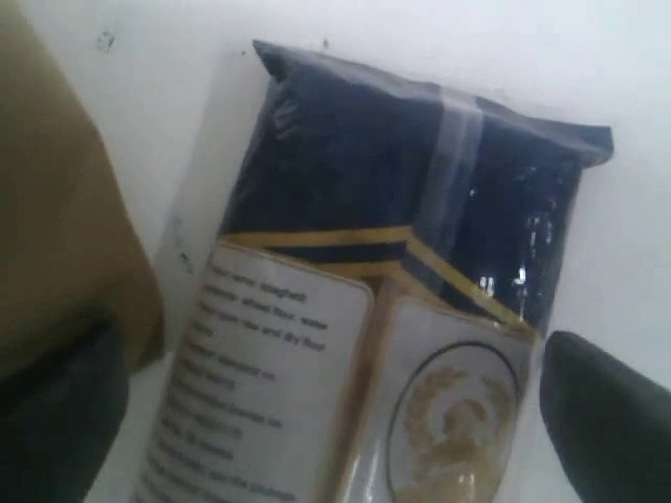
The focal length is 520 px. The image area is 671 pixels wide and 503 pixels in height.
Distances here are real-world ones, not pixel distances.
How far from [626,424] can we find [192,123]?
0.125 metres

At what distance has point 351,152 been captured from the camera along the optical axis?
119 millimetres

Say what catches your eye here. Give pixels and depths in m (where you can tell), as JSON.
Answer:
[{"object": "packet", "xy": [398, 200], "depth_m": 0.117}, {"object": "bag", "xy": [52, 210]}]

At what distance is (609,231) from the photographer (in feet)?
0.471

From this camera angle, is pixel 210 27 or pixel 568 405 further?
pixel 210 27

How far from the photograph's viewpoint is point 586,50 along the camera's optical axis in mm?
150

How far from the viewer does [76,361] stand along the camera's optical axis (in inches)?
3.85

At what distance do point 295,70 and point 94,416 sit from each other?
0.088 meters

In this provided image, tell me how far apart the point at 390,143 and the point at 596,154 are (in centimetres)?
5.9

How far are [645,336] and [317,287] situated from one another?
0.092 m

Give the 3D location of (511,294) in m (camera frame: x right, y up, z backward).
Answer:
(0.040, -0.015, -0.117)

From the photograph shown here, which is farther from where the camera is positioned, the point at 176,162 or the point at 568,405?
the point at 176,162

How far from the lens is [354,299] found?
114 mm

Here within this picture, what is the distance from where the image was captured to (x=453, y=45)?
15.0 centimetres

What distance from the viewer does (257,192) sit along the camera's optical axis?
12.0cm

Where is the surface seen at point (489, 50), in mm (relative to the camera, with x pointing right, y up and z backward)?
(45, 51, -150)

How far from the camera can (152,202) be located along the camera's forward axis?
5.62 inches
